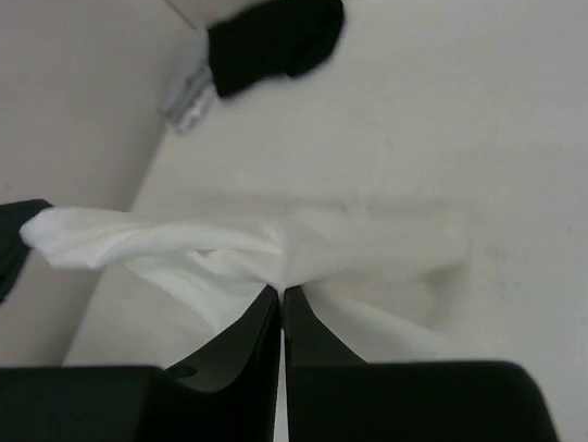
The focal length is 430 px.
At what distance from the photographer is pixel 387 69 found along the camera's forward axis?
54.2 centimetres

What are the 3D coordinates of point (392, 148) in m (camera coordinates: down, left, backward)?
(-0.082, -0.112, -0.485)

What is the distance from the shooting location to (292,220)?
0.528 meters

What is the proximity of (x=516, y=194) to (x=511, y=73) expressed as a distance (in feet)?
0.454

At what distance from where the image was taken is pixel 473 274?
0.374 metres

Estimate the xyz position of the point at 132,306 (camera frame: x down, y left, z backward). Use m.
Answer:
(0.133, 0.251, -0.660)

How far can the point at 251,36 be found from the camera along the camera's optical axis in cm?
69.7

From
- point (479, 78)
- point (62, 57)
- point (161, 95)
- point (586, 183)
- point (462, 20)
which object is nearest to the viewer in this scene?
point (586, 183)

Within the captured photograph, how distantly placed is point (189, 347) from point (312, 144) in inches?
12.14

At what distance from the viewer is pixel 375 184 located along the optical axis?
18.83 inches

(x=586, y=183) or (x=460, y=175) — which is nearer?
(x=586, y=183)

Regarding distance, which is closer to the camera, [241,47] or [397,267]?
[397,267]

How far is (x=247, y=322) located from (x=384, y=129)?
0.437 meters

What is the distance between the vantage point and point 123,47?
0.805 meters

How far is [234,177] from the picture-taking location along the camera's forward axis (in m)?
0.639

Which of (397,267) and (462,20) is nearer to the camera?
(397,267)

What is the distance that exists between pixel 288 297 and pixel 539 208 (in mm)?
320

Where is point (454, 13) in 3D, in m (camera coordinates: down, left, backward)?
(-0.249, -0.193, -0.514)

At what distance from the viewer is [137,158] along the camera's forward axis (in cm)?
84.0

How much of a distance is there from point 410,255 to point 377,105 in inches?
8.18

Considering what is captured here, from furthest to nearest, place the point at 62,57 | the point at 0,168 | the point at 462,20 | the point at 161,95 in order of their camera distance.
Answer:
the point at 161,95, the point at 62,57, the point at 0,168, the point at 462,20

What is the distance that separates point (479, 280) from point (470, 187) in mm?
93

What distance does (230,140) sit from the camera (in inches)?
26.94
